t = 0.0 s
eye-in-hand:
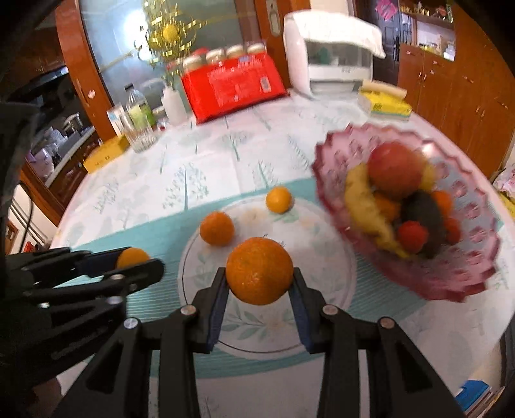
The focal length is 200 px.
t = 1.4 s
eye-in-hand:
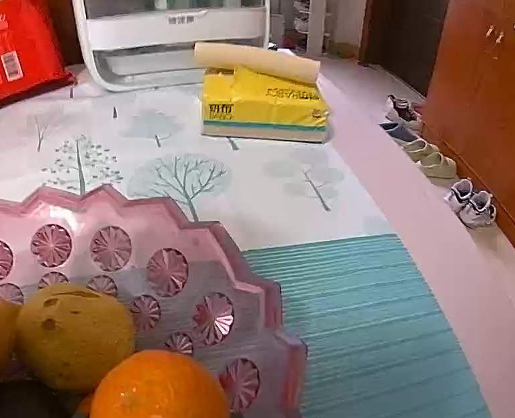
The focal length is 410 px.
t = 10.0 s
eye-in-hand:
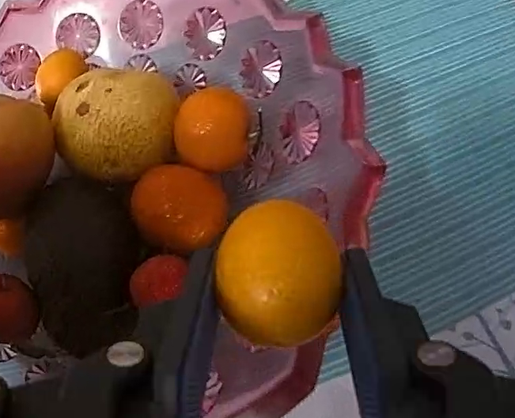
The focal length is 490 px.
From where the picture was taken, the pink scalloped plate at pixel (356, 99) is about 0.184 m away.
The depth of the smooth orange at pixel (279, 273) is 0.104 m.
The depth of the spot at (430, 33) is 0.274 m.
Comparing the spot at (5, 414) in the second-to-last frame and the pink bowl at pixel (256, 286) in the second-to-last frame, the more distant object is the pink bowl at pixel (256, 286) in the second-to-last frame.
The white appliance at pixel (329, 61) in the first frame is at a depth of 0.390 m.
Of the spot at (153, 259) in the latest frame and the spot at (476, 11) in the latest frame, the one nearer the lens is the spot at (153, 259) in the latest frame.
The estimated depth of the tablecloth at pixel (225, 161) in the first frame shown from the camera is 0.344 m.
